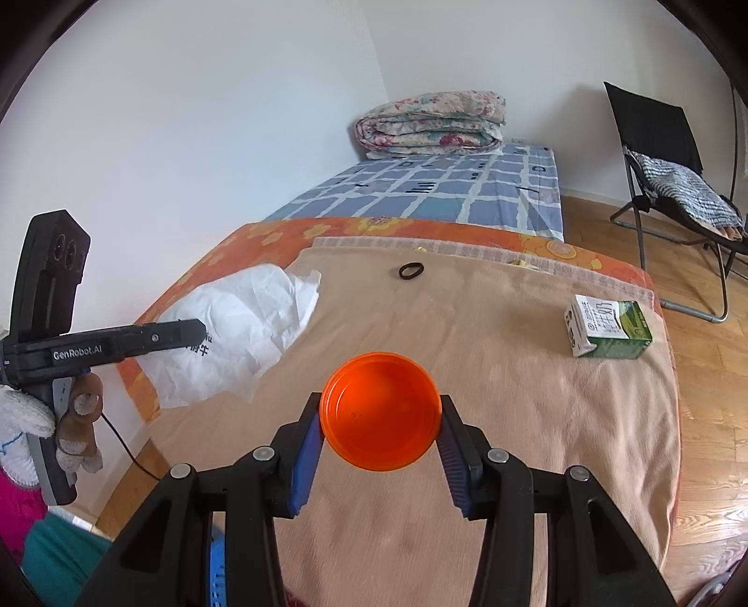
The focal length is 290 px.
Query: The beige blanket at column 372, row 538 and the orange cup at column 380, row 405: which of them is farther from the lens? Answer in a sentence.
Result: Between the beige blanket at column 372, row 538 and the orange cup at column 380, row 405, the more distant from the lens is the beige blanket.
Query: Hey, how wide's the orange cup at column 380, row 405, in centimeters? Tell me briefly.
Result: The orange cup at column 380, row 405 measures 4.6 cm across.
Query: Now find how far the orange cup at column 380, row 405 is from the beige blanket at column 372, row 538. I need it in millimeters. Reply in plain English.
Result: Straight-line distance, the beige blanket at column 372, row 538 to the orange cup at column 380, row 405: 177 mm.
